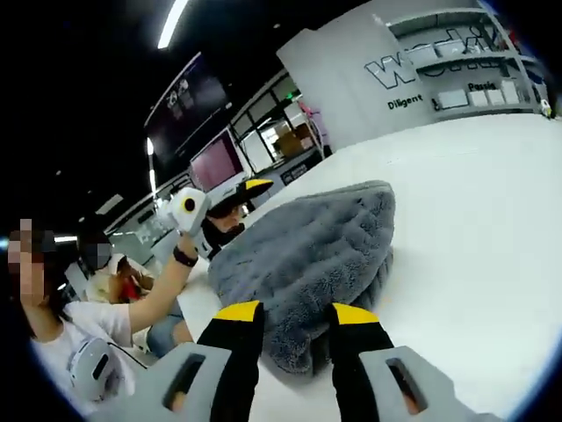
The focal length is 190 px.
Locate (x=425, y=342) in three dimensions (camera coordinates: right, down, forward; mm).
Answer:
(96, 89, 87)

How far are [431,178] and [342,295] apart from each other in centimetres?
30.5

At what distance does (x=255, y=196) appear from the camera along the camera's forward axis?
0.325 metres

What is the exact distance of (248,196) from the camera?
0.321m

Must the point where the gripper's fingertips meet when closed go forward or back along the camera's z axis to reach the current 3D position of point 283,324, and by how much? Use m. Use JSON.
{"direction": "back", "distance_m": 0.022}

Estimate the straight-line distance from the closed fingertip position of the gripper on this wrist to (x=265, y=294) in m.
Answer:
0.031

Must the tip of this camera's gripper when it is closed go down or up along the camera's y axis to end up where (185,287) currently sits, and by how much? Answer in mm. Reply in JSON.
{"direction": "down", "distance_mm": 110}

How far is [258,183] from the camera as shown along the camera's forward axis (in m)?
0.312

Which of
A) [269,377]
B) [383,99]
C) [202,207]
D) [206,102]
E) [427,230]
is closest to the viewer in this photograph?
[269,377]

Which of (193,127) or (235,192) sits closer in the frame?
(235,192)

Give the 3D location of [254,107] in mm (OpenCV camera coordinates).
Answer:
(-895, -2630, 3734)

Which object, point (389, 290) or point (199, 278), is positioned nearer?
point (389, 290)

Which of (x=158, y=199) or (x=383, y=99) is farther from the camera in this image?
(x=158, y=199)

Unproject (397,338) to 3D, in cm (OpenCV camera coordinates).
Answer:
(8.0, 9.0, 10.5)

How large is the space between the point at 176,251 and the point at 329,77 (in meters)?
2.769

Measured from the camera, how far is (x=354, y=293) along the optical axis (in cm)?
11.9

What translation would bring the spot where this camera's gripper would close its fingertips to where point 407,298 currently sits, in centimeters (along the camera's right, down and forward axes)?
(9.0, 1.3, 0.3)

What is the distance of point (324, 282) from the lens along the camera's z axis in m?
0.116

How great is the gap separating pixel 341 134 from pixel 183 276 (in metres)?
2.681

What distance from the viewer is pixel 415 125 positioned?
1847mm

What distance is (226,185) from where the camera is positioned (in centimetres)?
82.4

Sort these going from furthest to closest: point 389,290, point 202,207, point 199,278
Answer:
point 199,278, point 202,207, point 389,290

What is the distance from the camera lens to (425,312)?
0.108 m

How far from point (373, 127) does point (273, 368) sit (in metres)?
2.767

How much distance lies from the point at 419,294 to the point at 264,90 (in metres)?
4.289

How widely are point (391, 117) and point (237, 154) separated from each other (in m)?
2.291

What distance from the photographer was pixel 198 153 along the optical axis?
2.758ft
